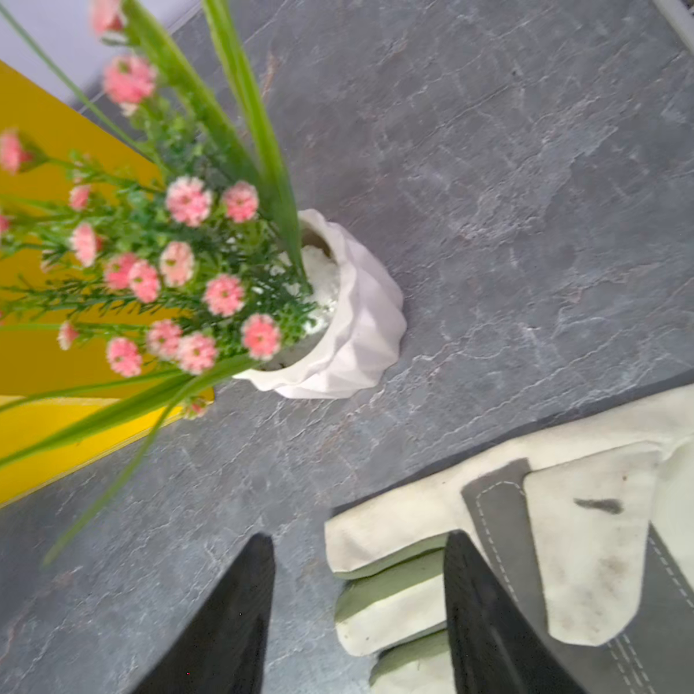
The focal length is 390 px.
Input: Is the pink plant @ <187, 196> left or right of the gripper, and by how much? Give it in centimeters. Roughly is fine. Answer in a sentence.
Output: The lateral offset of the pink plant @ <187, 196> from the gripper fingertips is 4 centimeters to the left.
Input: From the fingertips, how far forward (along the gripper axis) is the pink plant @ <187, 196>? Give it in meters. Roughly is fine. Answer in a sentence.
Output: The forward distance from the fingertips along the gripper's axis to the pink plant @ <187, 196> is 0.04 meters.
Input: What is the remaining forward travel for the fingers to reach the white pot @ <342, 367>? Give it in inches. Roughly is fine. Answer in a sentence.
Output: The remaining forward travel before the fingers are even with the white pot @ <342, 367> is 4 inches.
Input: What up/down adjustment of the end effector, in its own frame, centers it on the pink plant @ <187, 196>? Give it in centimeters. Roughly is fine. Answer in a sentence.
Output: The gripper's vertical error to the pink plant @ <187, 196>, expressed in its own frame, is 7 centimeters up.
